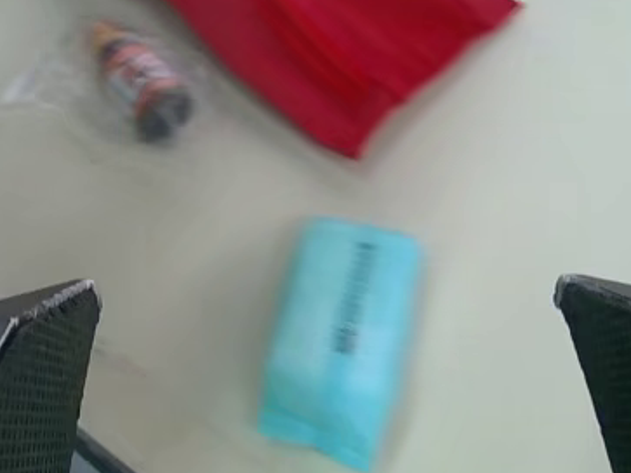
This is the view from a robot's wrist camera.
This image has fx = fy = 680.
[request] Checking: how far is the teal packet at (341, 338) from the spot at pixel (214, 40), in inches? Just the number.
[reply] 6.9
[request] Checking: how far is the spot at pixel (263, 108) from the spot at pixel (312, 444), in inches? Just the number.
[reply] 6.2
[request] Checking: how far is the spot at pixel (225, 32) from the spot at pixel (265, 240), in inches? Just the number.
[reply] 4.8
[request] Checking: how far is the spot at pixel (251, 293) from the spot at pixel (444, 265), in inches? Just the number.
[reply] 3.1
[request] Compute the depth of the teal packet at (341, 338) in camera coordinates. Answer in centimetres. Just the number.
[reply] 22.4
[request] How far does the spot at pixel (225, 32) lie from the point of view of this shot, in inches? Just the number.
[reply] 13.1
